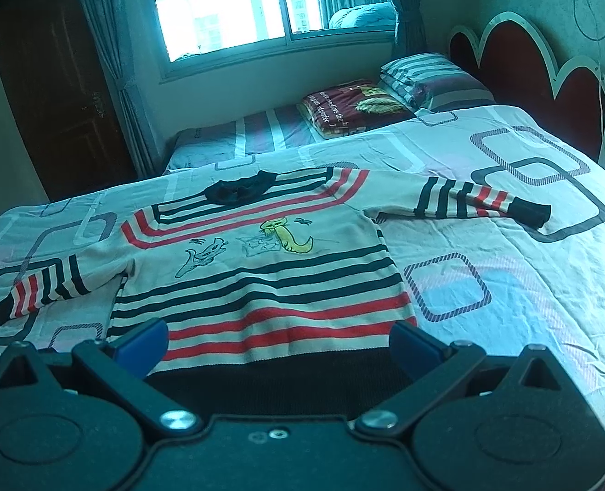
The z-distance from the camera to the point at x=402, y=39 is 1.92 meters.
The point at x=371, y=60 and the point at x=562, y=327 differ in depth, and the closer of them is the point at x=562, y=327.
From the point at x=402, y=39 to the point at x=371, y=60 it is 0.27 meters.
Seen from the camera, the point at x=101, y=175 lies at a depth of 2.17 meters.
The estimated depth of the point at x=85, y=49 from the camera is 1.64 meters.
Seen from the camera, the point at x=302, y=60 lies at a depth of 2.01 meters.
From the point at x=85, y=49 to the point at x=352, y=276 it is 2.33 meters.
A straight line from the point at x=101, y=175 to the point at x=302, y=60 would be 1.66 meters long.
